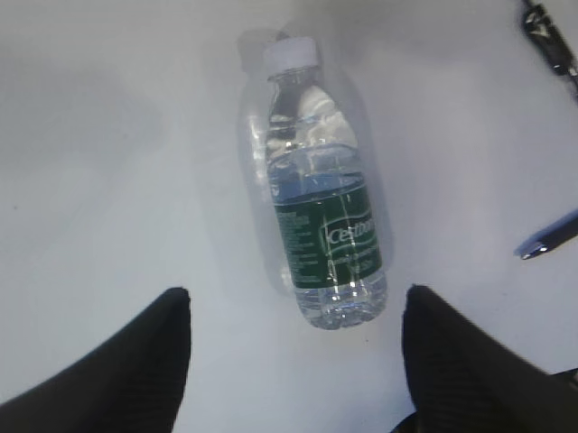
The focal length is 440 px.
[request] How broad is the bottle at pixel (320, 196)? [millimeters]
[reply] 56 millimetres.
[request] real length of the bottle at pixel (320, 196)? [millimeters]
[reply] 174 millimetres.
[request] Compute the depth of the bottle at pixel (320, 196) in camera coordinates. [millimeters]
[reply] 255 millimetres.
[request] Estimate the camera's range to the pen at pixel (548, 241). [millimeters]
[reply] 318 millimetres.
